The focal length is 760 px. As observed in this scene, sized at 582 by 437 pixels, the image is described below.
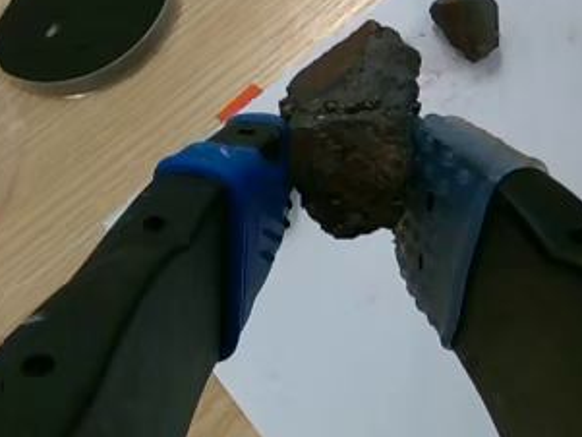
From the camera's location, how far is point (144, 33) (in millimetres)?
295

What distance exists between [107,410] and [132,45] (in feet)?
0.776

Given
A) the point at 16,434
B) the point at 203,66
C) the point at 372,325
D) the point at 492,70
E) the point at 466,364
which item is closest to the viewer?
the point at 16,434

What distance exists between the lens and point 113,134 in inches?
11.31

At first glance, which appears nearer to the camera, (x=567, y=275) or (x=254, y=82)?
(x=567, y=275)

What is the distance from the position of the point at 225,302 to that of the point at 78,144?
0.607ft

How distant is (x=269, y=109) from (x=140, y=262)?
0.626ft

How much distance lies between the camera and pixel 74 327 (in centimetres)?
8.3

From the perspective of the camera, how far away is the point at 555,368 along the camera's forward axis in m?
0.099

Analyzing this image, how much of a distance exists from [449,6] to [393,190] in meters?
0.156

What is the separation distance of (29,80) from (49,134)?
1.01 inches

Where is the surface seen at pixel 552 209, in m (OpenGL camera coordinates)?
(0.036, 0.001, -0.106)

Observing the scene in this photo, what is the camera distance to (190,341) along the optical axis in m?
0.107

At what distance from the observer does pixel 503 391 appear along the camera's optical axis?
0.114 metres

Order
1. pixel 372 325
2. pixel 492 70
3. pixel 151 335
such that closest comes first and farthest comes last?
pixel 151 335 < pixel 372 325 < pixel 492 70

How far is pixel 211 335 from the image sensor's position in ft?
0.389

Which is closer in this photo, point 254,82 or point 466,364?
point 466,364

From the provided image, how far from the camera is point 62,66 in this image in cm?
29.7

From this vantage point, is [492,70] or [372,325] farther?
[492,70]

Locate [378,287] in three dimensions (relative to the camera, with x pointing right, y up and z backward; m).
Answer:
(0.028, -0.022, -0.250)

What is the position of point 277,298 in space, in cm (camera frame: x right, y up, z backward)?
(-0.5, -2.6, -25.4)

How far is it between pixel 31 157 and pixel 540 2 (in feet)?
0.656

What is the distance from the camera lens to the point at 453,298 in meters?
0.122
